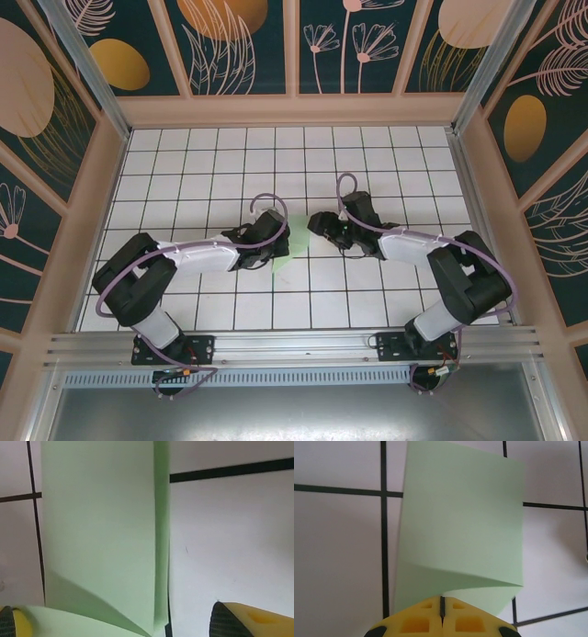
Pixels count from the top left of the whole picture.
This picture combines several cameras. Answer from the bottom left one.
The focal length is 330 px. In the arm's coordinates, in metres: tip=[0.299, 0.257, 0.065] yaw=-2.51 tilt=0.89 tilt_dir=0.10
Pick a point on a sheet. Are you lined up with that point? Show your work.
Sheet: at (97, 514)
Going straight down, the gripper lands at: (210, 579)
Error right in the picture ≈ -0.065 m
Error up in the picture ≈ 0.023 m
Picture right, in the arm's axes = (cos(yaw), sin(yaw)) = (cos(-2.51), sin(-2.51)) = (-0.807, -0.590)
Picture up, in the arm's axes = (-sin(yaw), cos(yaw)) = (0.590, -0.807)
Move = error right × picture right + error up × picture up = -0.065 × (-0.807, -0.590) + 0.023 × (0.590, -0.807) = (0.066, 0.020) m
New position = tip + move = (0.299, 0.257) + (0.066, 0.020) = (0.365, 0.277) m
Distance to move = √(0.066² + 0.020²) = 0.069 m
Lined up (within 0.02 m)? 0.069 ≥ 0.02, so no
